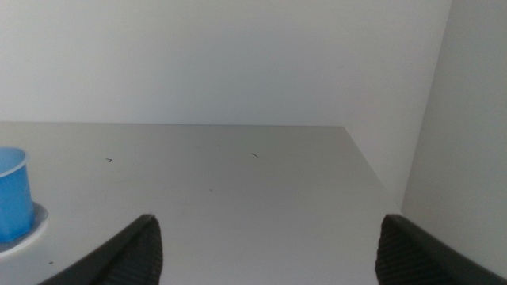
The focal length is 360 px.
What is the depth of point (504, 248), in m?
0.47
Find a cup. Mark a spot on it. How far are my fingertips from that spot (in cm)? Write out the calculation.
Where the fingertips would meet: pixel (270, 240), depth ~ 11.9 cm
Cup: pixel (17, 206), depth ~ 35.9 cm
Ahead = object depth - fingertip depth = 35.9 - 11.9 = 24.0 cm
Right of the fingertips ~ -23.8 cm
Down from the fingertips ~ 3.0 cm
Total distance = sqrt(ahead**2 + right**2 + down**2) = sqrt(24.0**2 + (-23.8)**2 + 3.0**2) = 33.9 cm
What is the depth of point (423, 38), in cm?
60.0
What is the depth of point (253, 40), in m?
0.59
